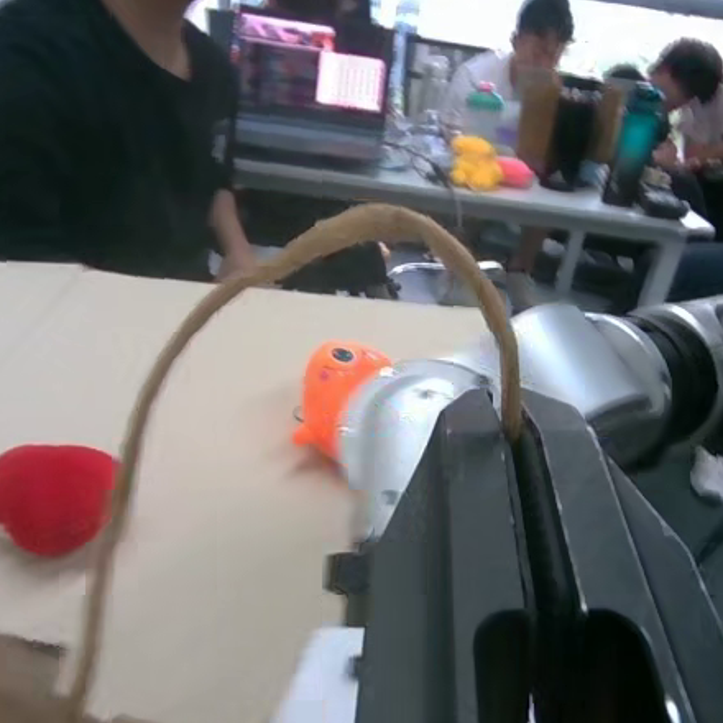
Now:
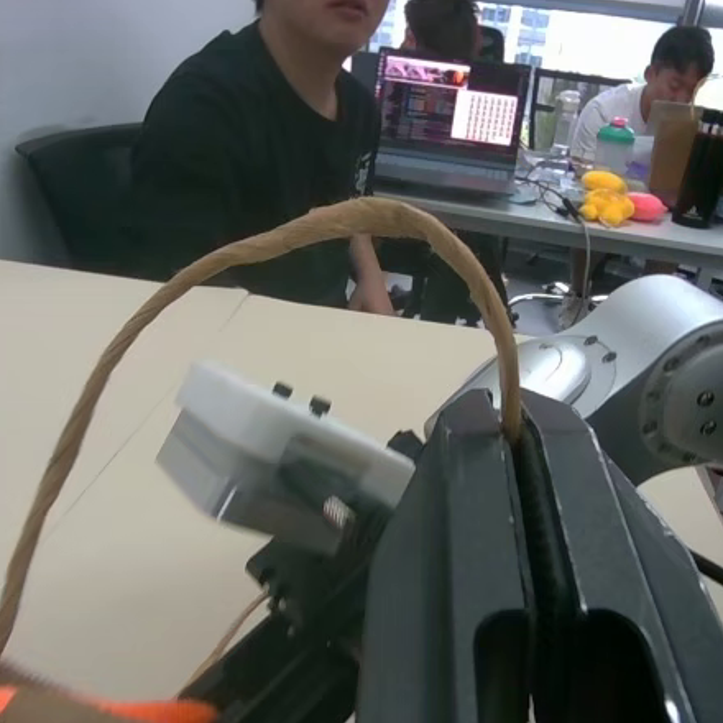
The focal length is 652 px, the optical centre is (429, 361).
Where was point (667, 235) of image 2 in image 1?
[535, 199]
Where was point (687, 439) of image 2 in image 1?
hidden
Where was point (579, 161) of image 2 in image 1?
[449, 127]
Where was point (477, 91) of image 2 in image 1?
[341, 53]
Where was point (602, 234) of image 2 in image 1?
[472, 199]
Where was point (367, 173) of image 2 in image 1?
[225, 139]
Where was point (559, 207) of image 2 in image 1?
[428, 173]
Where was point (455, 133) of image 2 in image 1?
[321, 98]
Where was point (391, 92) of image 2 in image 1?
[250, 53]
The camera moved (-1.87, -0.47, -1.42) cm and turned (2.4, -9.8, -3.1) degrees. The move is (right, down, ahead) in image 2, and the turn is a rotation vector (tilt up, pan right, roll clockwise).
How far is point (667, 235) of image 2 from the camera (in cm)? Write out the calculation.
In image 1: (535, 199)
Lens distortion: small
With the camera's turn undone = (535, 199) rotated by (-2.4, 9.8, 3.1) degrees = (661, 230)
Parallax in x = 661 − 667 = -6 px, too small to triangulate
Estimated depth ≈ 106.1 cm
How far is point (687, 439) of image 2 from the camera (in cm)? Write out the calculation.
In image 1: hidden, so can't triangulate
Estimated depth ≈ 23.4 cm
